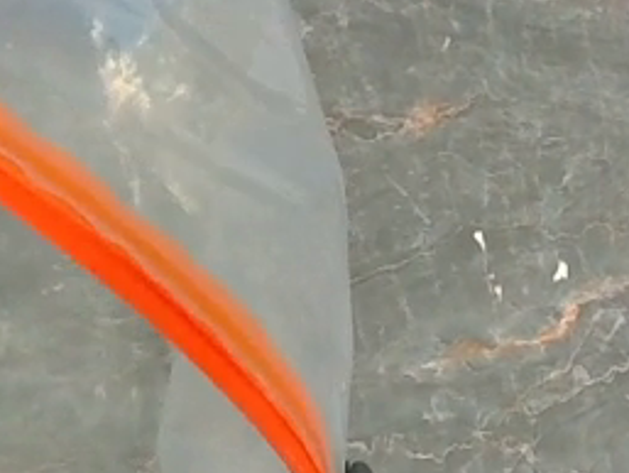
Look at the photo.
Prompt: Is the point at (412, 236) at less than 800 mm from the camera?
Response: yes

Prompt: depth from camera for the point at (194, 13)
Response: 359 mm

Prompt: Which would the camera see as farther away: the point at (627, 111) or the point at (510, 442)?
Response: the point at (627, 111)

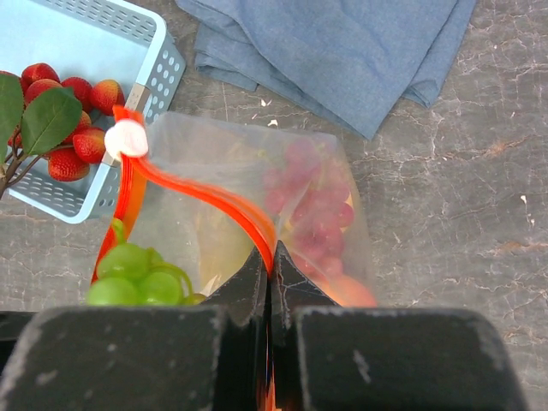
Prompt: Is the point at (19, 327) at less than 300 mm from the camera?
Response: yes

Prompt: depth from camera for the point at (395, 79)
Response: 330 mm

